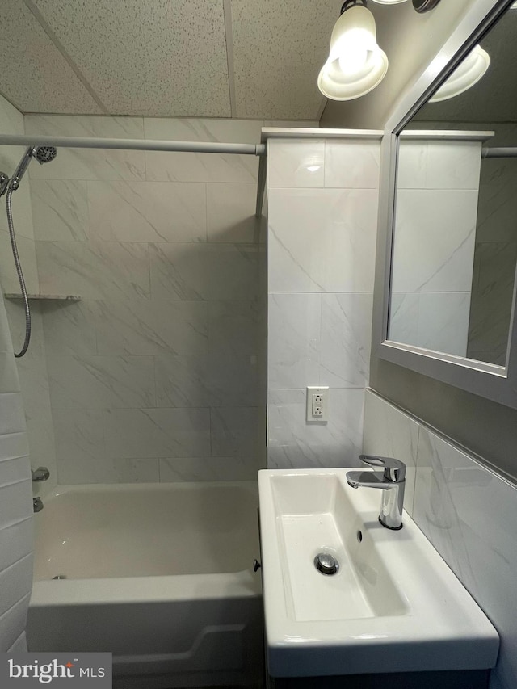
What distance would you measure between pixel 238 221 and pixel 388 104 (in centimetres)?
85

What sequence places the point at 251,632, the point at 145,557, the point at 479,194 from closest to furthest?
1. the point at 479,194
2. the point at 251,632
3. the point at 145,557

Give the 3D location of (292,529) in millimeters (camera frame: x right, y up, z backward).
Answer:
(98, -541, -810)

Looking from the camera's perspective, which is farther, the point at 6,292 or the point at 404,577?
the point at 6,292

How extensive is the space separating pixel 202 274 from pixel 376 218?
940mm

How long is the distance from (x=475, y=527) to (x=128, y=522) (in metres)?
1.73

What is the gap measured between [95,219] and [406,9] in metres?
1.49

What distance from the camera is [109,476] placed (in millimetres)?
1652

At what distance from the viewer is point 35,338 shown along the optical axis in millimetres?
1502

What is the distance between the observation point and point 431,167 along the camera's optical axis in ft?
2.25

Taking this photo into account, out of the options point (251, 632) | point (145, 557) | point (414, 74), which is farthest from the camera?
point (145, 557)

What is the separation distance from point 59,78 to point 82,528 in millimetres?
2246

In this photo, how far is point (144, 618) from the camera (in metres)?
0.93

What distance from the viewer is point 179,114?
1.44 metres

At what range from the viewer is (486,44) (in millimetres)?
507

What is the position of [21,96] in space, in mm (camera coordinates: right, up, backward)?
(-1128, 1179, -1318)

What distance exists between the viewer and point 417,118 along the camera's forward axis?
715 millimetres

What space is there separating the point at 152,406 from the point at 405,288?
142cm

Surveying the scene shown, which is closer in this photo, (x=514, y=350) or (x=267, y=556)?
(x=514, y=350)

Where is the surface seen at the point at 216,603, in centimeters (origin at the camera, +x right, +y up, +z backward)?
(-14, -88, -94)

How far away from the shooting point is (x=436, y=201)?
2.20 ft

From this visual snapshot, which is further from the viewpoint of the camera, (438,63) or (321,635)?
(438,63)

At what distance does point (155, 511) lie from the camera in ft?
5.31
